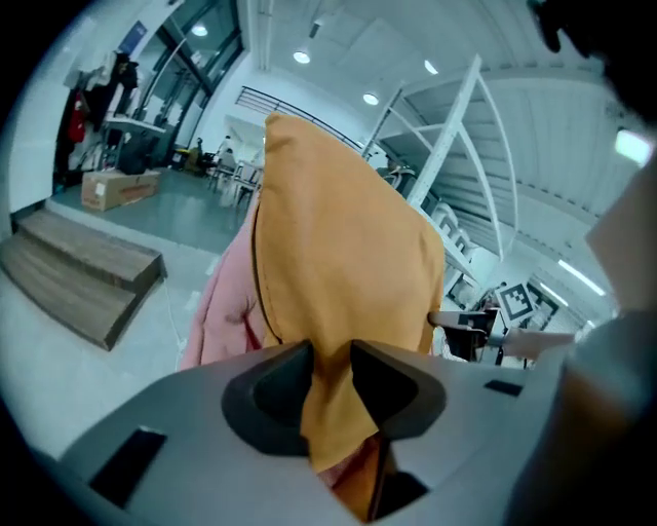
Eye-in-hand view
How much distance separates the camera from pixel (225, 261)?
24.9 cm
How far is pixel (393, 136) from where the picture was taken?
69.6 cm
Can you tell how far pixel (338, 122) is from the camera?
416.9 cm
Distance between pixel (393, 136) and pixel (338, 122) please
535.9 cm
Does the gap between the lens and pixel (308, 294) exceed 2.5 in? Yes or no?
yes
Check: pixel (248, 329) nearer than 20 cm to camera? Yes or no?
no
